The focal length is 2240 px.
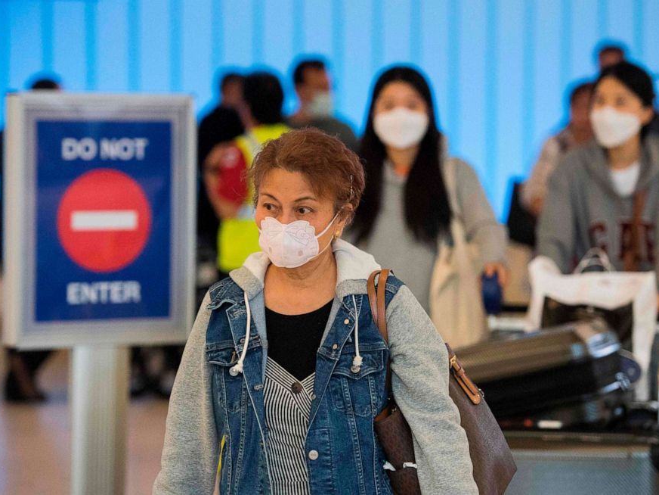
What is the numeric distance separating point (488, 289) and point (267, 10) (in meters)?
9.43

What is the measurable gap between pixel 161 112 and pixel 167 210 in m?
0.27

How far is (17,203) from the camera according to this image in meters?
5.93

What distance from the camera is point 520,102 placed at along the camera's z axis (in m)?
17.3

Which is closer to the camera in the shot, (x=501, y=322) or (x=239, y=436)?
(x=239, y=436)

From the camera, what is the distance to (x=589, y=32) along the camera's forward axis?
1731cm

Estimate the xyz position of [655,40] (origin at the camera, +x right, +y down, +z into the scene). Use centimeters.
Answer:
(256, -162, 1758)

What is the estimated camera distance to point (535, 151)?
17187 mm

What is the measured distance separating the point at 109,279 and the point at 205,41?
11318 mm

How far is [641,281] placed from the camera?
7750 millimetres

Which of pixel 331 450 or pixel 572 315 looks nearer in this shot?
pixel 331 450

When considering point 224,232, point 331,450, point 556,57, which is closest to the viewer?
point 331,450

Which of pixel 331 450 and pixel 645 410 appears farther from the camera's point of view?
pixel 645 410

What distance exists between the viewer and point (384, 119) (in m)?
8.45

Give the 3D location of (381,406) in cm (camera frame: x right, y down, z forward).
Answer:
(10, 30, 420)

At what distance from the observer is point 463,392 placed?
4367mm

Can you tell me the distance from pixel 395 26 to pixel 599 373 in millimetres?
10923

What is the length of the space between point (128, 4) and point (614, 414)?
434 inches

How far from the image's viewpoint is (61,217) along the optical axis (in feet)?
19.8

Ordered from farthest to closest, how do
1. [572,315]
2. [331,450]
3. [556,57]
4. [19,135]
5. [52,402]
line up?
[556,57] → [52,402] → [572,315] → [19,135] → [331,450]

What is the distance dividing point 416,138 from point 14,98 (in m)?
2.82

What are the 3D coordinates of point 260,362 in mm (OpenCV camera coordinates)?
(-128, 214, 4164)

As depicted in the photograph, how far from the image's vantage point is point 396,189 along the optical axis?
8453mm
